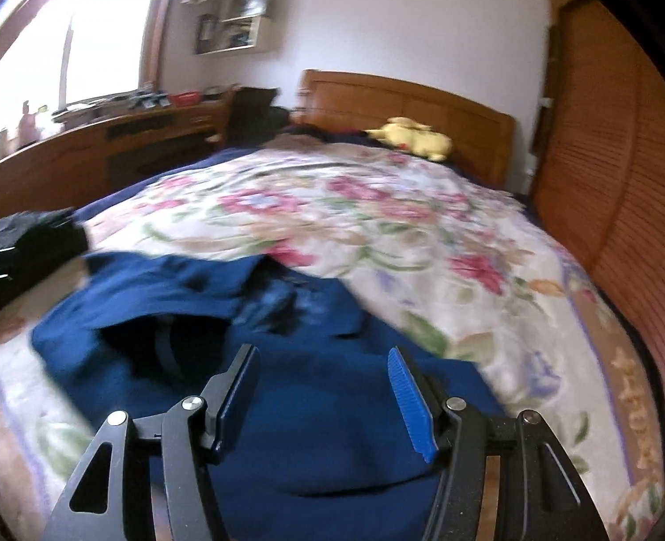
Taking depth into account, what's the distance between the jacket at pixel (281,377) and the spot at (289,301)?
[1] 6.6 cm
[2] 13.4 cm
[2] 13.4 cm
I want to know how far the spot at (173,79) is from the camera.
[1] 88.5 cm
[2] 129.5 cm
[2] 129.5 cm
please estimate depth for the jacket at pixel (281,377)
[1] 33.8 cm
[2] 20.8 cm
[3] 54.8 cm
[2] 20.8 cm
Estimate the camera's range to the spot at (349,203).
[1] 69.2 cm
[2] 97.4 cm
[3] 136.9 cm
[1] 69.2 cm
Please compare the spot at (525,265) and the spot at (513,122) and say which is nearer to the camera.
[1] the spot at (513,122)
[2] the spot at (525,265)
[2] the spot at (525,265)
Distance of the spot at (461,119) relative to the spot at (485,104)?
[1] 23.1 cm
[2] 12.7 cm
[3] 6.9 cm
[1] 23.1 cm
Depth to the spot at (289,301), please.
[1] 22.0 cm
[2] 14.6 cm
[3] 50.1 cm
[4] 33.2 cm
[4] 33.2 cm
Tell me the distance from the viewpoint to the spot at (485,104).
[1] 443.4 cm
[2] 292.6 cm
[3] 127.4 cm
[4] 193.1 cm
[3] 127.4 cm
